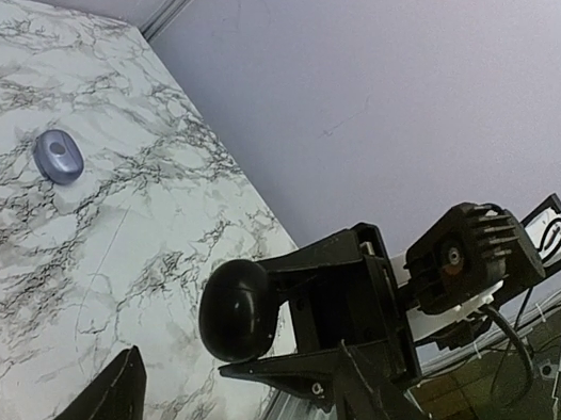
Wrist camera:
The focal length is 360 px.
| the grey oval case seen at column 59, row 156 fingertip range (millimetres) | 316 |
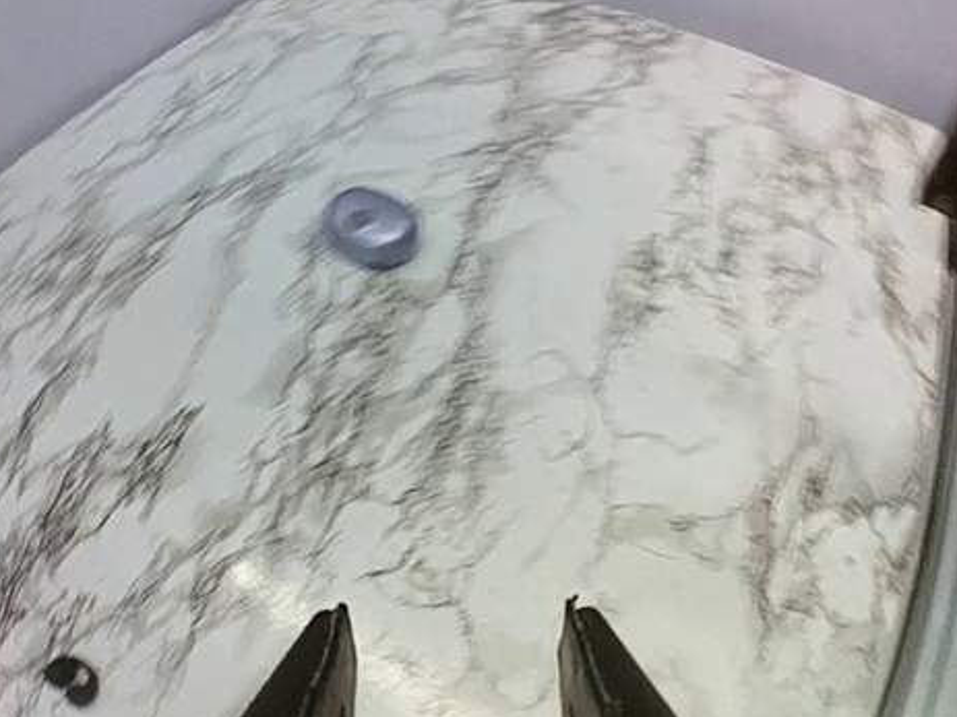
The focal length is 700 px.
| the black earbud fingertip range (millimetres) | 279 |
